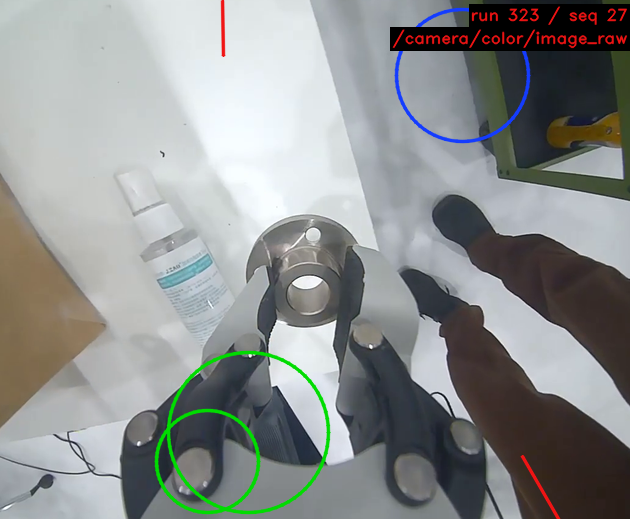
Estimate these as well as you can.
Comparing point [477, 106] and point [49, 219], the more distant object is point [477, 106].
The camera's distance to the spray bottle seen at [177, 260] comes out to 18.5 centimeters.
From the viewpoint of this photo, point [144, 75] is 17.8 centimeters away.
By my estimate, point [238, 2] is 16.4 centimeters from the camera.
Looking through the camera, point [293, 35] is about 17.0 centimeters away.
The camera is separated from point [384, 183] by 78.2 centimeters.
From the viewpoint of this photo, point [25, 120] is 18.6 centimeters away.
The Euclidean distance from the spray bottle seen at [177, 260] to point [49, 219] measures 11.9 centimeters.
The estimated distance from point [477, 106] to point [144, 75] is 79.2 centimeters.
